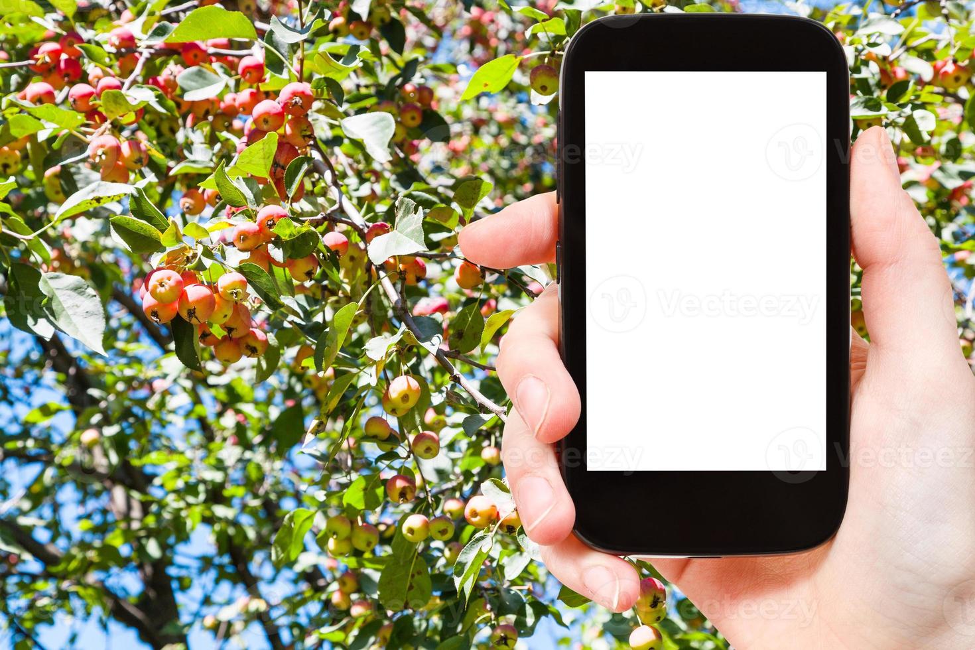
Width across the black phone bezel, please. 2.5 inches.
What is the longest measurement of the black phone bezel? 4.8 inches.
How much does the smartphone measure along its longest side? 4.8 inches.
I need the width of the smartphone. 2.6 inches.
